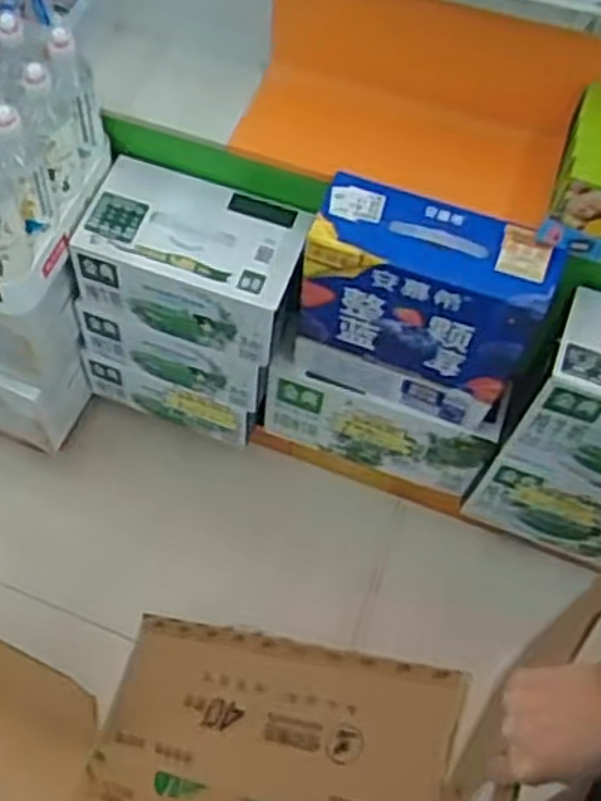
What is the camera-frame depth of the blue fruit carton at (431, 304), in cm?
108.8
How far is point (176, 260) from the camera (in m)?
1.121
